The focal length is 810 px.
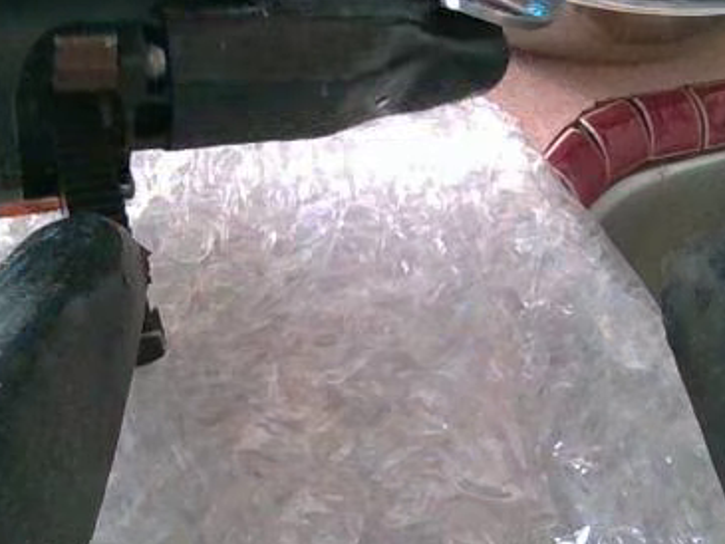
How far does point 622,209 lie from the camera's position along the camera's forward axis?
0.224 meters

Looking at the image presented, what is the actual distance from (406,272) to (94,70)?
0.067m

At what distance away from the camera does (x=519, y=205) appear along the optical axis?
17.0 cm

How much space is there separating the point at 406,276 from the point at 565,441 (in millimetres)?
41

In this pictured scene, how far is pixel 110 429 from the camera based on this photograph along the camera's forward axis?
8.7 centimetres

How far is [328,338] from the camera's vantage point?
0.452 ft

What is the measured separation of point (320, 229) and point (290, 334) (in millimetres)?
25

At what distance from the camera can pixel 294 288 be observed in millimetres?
143

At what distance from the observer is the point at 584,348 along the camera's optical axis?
0.477 ft

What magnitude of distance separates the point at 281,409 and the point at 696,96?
0.164 meters

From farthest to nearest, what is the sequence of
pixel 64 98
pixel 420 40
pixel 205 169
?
pixel 205 169
pixel 420 40
pixel 64 98

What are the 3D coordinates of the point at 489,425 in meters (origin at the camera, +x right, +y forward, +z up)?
(0.020, 0.131, -0.025)

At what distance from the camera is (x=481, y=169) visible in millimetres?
175

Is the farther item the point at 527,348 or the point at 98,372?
the point at 527,348

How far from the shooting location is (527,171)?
0.591 feet

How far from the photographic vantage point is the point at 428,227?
159 millimetres

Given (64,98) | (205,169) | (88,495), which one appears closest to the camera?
(88,495)

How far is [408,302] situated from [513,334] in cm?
2.0

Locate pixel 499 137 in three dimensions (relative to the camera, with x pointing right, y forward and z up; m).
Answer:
(0.032, 0.187, 0.032)

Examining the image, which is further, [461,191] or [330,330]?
[461,191]

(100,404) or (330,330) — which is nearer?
(100,404)

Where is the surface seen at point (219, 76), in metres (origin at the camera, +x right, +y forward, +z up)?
(-0.021, 0.116, 0.029)
